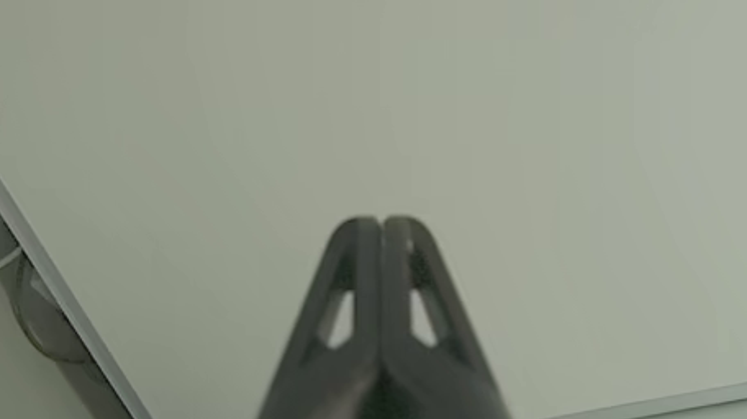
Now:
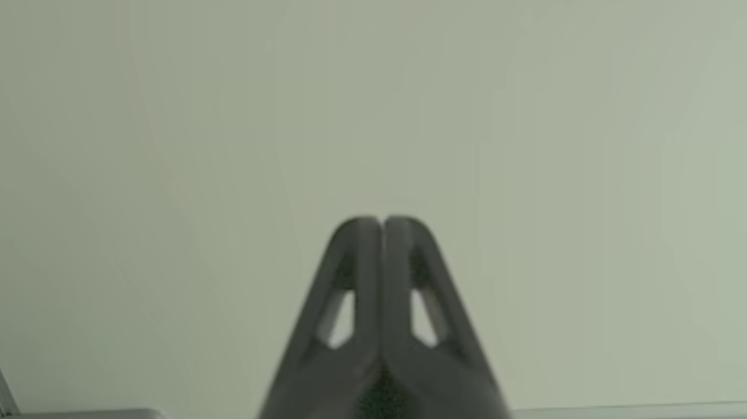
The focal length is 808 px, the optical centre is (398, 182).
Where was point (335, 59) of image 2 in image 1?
[413, 80]
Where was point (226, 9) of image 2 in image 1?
[303, 53]
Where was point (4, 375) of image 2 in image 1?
out of view
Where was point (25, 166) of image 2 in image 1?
[149, 235]
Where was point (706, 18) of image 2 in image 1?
out of view
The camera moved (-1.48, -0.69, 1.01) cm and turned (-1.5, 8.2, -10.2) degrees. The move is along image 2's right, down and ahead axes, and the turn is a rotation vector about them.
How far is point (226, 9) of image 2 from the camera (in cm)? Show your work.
Same point in image 1: (303, 53)
Lens distortion: small
With the camera's turn undone = (303, 53) rotated by (1.5, -8.2, 10.2) degrees = (210, 2)
Disparity in x = 210 - 226 = -16 px
Pixels from centre = 210 - 398 = -188 px
Depth = (focal length × move right - pixels from centre × move ahead) / disparity = (808 × (-1.48) - (-188) × 1.01) / (-16) = (-1195.84 - (-189.88)) / (-16) = -1005.96 / (-16) = 62.9 cm
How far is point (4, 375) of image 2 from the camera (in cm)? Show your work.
Same point in image 1: out of view, so can't triangulate
Depth by eye ≈ 85.9 cm
